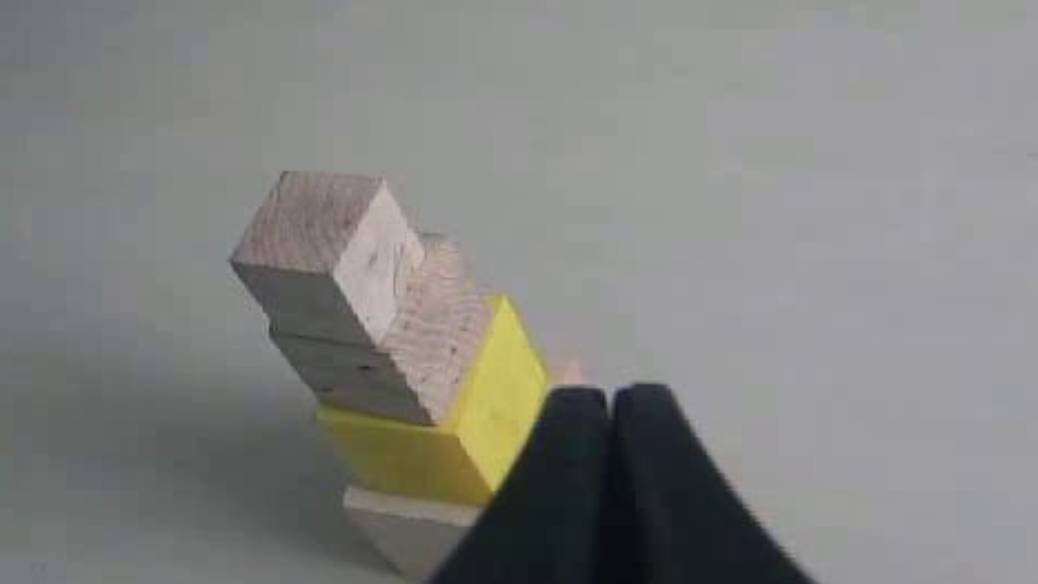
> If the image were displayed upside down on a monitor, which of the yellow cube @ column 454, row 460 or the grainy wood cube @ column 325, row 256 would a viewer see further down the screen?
the grainy wood cube
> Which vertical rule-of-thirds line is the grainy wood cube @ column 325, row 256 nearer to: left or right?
left
